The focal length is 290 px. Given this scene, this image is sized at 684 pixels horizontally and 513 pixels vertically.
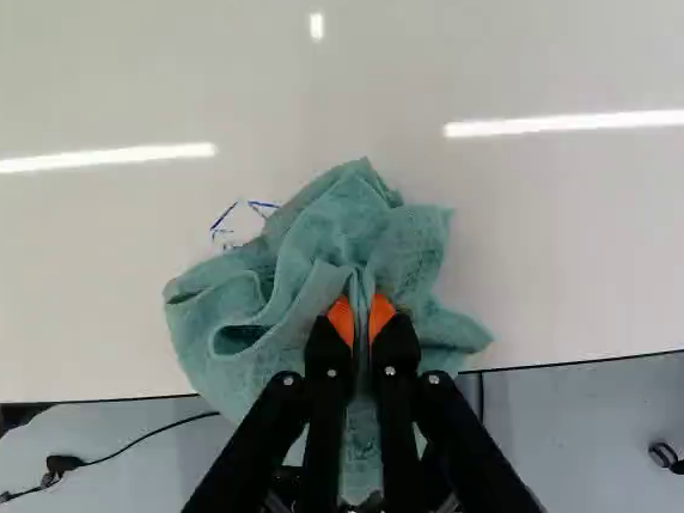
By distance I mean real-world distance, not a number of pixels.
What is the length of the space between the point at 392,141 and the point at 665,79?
0.215 metres

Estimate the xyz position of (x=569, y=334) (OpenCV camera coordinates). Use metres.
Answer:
(0.164, 0.056, 0.194)

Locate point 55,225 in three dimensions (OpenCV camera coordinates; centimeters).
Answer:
(-21.9, -2.4, 22.6)

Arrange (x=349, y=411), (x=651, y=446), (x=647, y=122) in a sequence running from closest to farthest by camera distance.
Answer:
(x=349, y=411)
(x=647, y=122)
(x=651, y=446)

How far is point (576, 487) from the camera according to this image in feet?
2.902

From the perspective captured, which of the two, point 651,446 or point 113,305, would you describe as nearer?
point 113,305

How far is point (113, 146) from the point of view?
226 mm

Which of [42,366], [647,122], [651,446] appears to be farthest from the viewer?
[651,446]

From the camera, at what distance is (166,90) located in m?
0.226

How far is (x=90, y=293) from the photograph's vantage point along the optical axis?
0.727ft

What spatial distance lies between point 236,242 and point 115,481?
4.368ft

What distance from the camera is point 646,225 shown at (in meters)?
0.191

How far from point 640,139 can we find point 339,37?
239 millimetres

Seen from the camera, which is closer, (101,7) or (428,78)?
(428,78)

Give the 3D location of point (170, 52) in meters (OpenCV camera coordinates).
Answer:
(-0.134, -0.160, 0.227)

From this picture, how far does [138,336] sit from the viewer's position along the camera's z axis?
21.8 cm

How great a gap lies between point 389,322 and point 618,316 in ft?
0.599

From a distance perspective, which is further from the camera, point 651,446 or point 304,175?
point 651,446

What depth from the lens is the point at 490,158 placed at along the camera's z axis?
20.3 centimetres

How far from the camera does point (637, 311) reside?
0.190 meters

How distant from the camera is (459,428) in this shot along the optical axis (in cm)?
9.9

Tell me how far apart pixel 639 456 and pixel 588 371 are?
344 mm

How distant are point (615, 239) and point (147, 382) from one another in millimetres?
357
